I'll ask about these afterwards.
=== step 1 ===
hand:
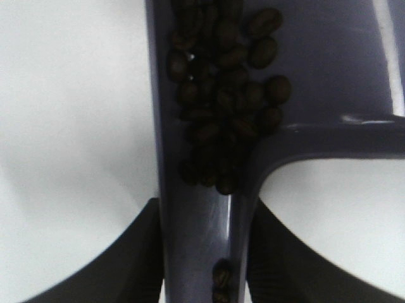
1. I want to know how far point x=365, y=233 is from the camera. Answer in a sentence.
That's 13.2 cm.
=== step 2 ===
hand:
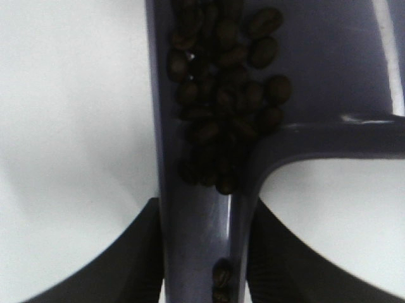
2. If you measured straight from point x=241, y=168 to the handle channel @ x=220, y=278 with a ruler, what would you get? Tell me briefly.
Looks like 5.0 cm.
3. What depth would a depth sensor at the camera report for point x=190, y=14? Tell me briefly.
Somewhere near 10.0 cm.
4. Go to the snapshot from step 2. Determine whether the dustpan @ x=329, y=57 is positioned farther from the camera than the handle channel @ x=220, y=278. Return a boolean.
false
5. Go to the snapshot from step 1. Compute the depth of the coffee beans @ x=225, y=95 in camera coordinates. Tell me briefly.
10.8 cm or so.
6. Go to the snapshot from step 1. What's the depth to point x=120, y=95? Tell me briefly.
About 11.4 cm.
